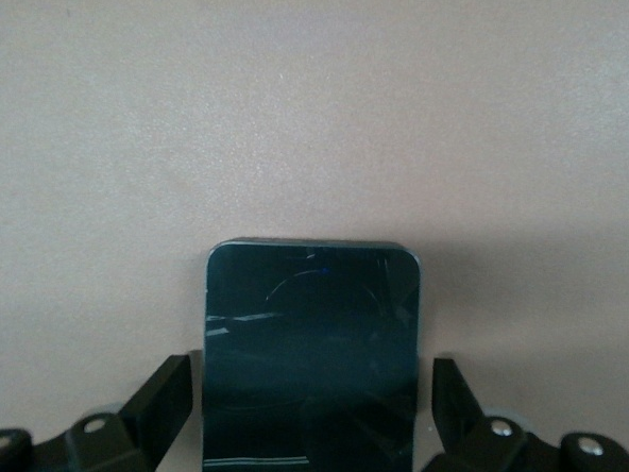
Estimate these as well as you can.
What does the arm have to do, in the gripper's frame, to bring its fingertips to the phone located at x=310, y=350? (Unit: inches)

Left: 0.0 in, then up: 0.7 in, then back: 0.8 in

